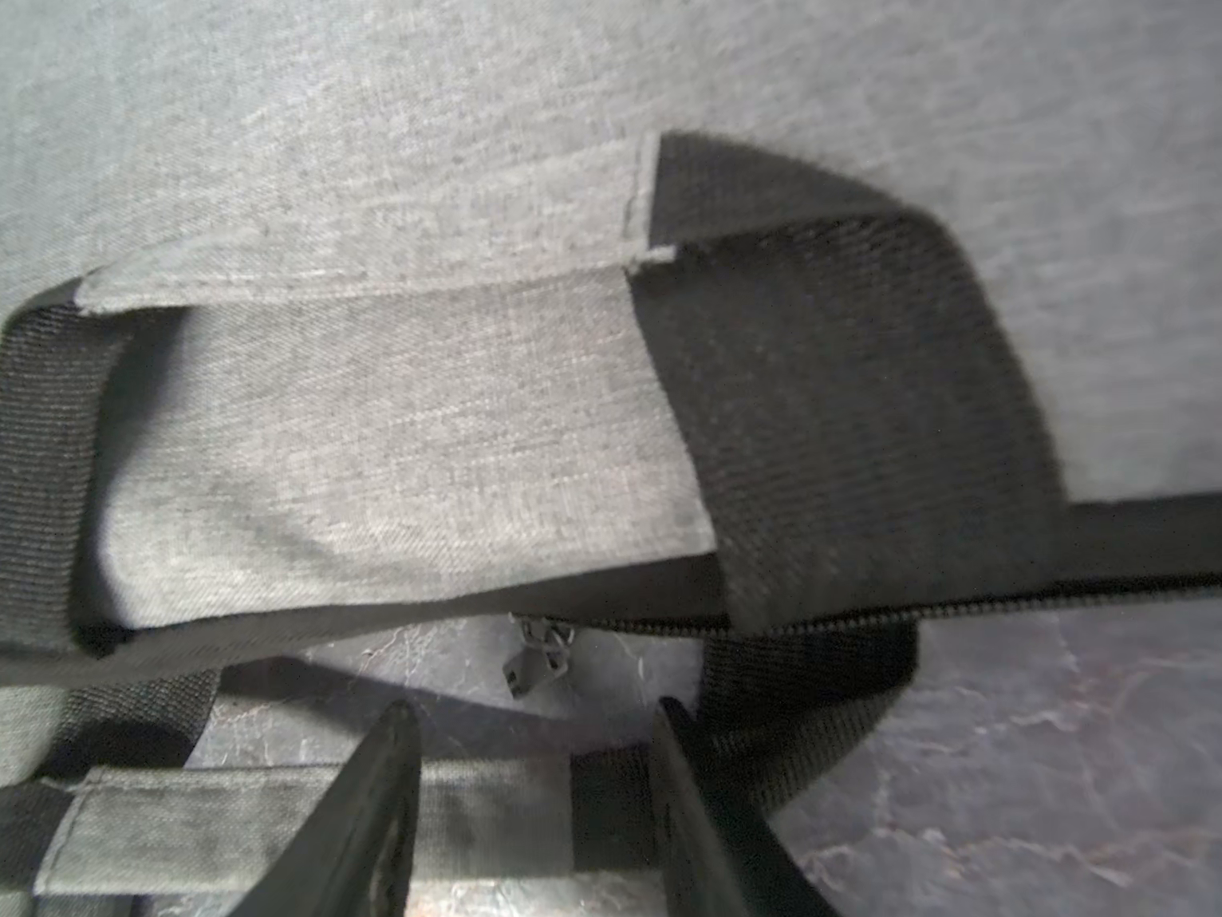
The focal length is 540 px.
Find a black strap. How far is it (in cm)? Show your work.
Location: (840, 373)
Endpoints: (676, 417), (993, 318)
Size in pixels = √((993 - 676)² + (417 - 318)²) = 332 px
Real size ≈ 3.8 cm
Distance from the camera = focal length × real size / size in pixels = 540 × 3.8 / 332 = 6.2 cm
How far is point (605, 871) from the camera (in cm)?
9.7
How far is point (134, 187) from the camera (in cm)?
11.7
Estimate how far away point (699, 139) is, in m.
0.080
